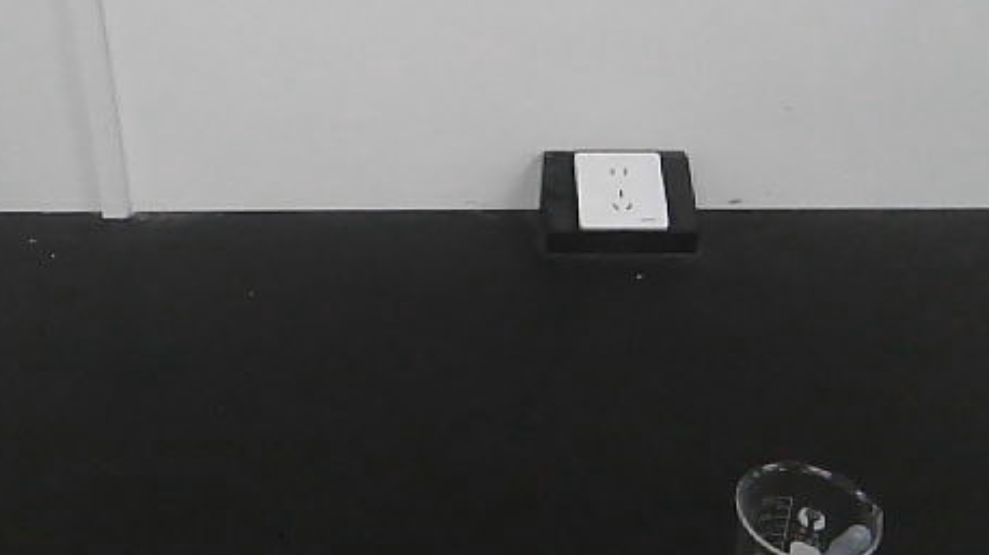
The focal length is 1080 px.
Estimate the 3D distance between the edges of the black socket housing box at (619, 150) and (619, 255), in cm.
10.9
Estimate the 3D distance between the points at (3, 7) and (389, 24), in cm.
37.0
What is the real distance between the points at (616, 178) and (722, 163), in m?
0.12
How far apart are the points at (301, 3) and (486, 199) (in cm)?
27.4
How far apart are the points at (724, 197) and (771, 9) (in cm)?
20.0
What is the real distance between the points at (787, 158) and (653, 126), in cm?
14.3
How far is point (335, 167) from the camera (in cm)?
108.6
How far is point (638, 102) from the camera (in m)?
1.05
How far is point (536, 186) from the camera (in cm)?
109.7
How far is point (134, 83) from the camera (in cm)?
104.1
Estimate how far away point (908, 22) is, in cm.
103.8
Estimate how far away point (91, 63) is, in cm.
102.9
